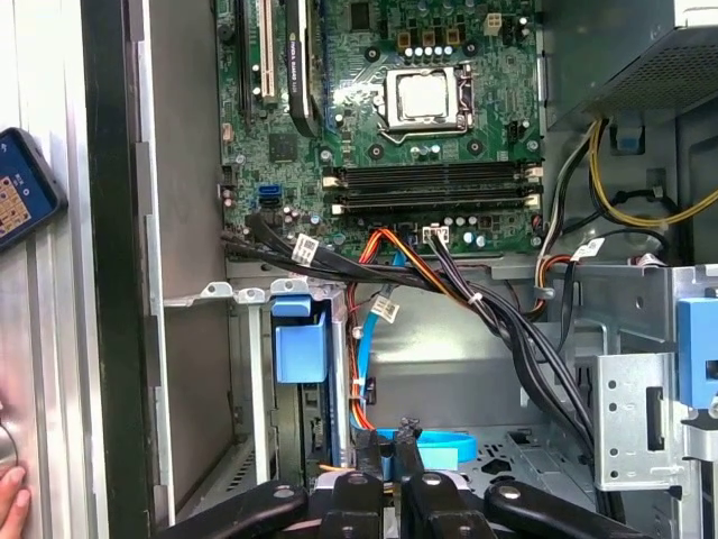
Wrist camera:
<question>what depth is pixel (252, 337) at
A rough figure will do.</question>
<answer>21 centimetres.</answer>
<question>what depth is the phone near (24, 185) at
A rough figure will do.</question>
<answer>35 centimetres.</answer>
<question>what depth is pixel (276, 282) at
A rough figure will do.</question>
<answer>20 centimetres.</answer>
